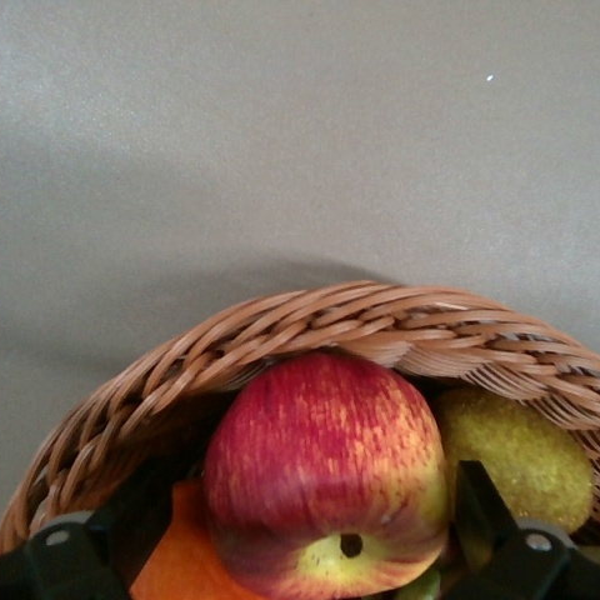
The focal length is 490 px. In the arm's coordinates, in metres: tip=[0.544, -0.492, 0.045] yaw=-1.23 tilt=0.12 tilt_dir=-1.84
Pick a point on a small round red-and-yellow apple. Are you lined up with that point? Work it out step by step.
Small round red-and-yellow apple: at (325, 481)
Spot straight below the gripper: (314, 488)
Gap right in the image ≈ 0.001 m
Gap up in the image ≈ 0.027 m
Image right, in the arm's axes = (cos(yaw), sin(yaw)) = (cos(-1.23), sin(-1.23)) = (0.334, -0.942)
Image up, in the arm's axes = (-sin(yaw), cos(yaw)) = (0.942, 0.334)
Move = gap right × image right + gap up × image up = 0.001 × (0.334, -0.942) + 0.027 × (0.942, 0.334) = (0.026, 0.008) m
Goal = tip + move = (0.544, -0.492) + (0.026, 0.008) = (0.570, -0.484) m
Distance to move = √(0.026² + 0.008²) = 0.027 m
Lined up (within 0.02 m)? 0.027 ≥ 0.02, so no
